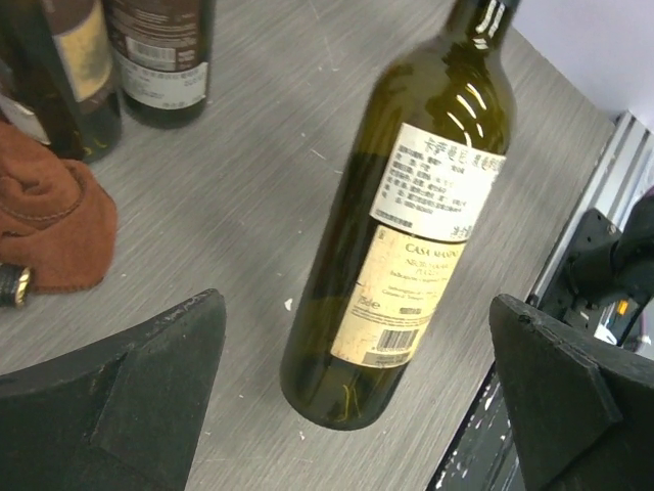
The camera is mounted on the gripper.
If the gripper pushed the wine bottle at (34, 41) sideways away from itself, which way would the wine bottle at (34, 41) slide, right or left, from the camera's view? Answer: left
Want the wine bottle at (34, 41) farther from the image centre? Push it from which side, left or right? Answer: right
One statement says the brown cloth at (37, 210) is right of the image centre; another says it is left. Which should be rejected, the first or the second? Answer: the first
